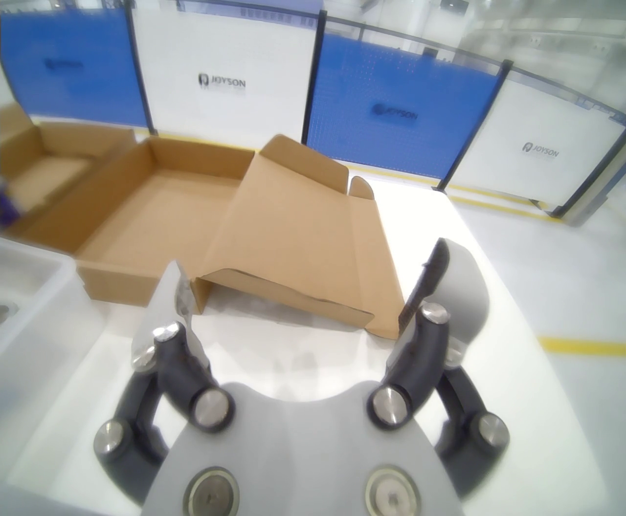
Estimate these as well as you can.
(1) How do pixel column 149, row 237 and pixel column 449, row 135 compare, which is closer to the camera?
(A) pixel column 149, row 237
(B) pixel column 449, row 135
Solution: A
(2) what depth is pixel column 298, row 97 at
(A) 0.8 m
(B) 1.2 m
(C) 2.0 m
Solution: C
(3) What distance is pixel column 354, row 180 from the camera at?
(A) 0.5 m
(B) 1.0 m
Solution: A
(4) Find the real distance, not the image one, between pixel column 298, row 97 and pixel column 149, row 237.
(A) 10.1 m
(B) 2.1 m
(C) 4.6 m
Solution: B
(5) Is pixel column 247, row 87 out past 4 m from the camera?
(A) Yes
(B) No
Solution: B
